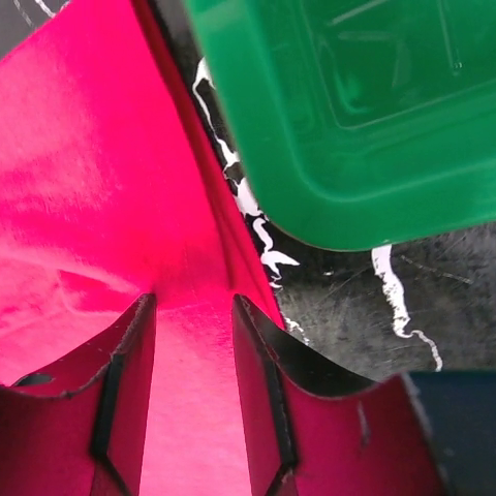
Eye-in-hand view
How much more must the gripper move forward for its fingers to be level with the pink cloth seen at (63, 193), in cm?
3.8 cm
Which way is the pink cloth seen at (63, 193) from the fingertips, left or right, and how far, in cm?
left by 5.0 cm
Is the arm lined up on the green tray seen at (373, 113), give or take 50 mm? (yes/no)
no
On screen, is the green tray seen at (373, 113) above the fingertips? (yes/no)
yes
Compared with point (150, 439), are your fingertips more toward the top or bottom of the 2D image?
top
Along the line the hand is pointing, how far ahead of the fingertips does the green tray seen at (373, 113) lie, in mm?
28 mm
